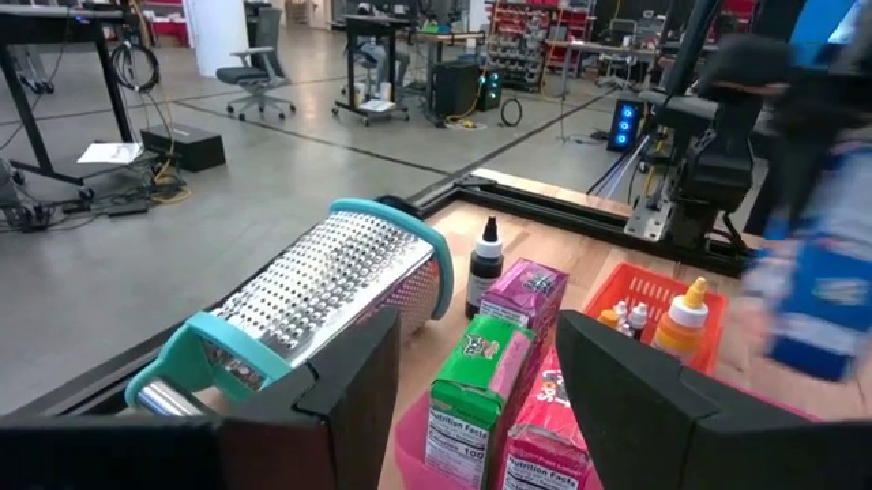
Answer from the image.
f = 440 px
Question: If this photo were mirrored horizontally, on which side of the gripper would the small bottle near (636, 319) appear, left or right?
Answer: Left.

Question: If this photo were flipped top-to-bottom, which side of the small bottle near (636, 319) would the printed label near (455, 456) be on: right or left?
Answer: Left.

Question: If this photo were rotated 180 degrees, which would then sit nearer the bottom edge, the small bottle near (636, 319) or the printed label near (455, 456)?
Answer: The small bottle.

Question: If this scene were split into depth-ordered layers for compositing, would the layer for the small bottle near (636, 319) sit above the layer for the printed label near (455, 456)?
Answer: No.

